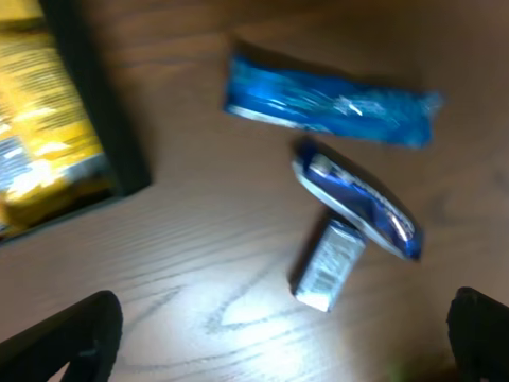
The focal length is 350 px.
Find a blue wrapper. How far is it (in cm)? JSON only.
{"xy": [298, 100], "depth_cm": 26.6}
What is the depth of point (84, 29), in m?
0.27
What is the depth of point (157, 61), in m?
0.29
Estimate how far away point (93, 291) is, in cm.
30.3
